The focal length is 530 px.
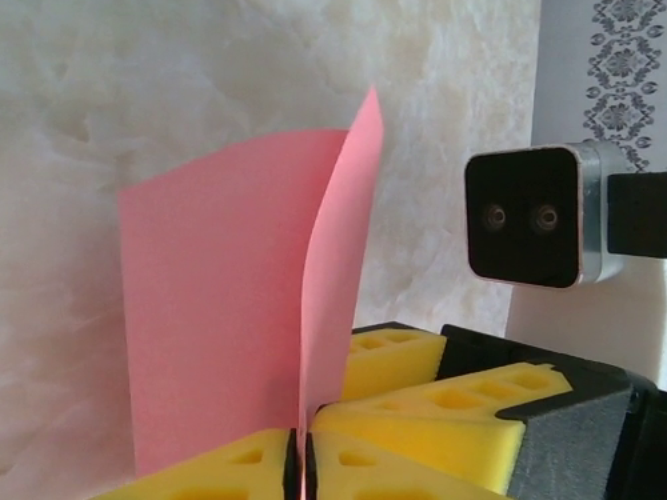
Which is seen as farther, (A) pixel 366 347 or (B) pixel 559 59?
(B) pixel 559 59

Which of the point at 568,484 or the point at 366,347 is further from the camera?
the point at 366,347

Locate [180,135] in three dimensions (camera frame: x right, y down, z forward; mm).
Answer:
(-60, -45, 204)

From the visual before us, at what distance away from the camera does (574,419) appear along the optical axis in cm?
10.8

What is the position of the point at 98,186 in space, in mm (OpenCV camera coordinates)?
(-81, -22, 177)

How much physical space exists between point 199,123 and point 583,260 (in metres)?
0.149

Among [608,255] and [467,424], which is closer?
[467,424]

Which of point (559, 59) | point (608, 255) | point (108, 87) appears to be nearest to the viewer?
point (608, 255)

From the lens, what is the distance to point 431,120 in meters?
0.389

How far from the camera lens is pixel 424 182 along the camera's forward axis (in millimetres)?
387

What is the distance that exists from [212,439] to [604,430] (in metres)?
0.089

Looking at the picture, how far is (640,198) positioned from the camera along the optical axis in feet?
0.483

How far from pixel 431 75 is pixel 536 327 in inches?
9.98

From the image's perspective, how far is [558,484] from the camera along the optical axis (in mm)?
106

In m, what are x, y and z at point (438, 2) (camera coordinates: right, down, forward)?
(0.073, -0.175, 0.378)

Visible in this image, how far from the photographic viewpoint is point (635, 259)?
157 millimetres

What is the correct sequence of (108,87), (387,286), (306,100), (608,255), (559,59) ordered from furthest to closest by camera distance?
1. (559,59)
2. (387,286)
3. (306,100)
4. (108,87)
5. (608,255)

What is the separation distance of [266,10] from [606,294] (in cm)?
18.2

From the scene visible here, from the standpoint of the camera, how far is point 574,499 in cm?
11.0

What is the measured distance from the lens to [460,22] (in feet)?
1.361

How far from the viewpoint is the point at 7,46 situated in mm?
149

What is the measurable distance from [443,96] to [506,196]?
256 millimetres

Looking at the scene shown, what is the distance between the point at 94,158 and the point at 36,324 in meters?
0.059
